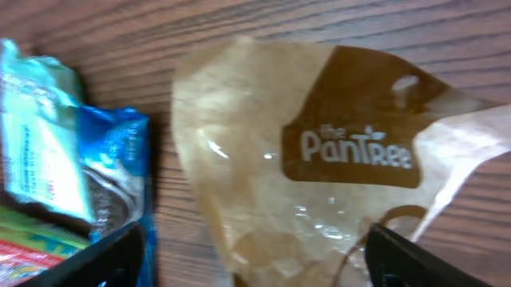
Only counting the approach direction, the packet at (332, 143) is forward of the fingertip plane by three inches.
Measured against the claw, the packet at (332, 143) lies right.
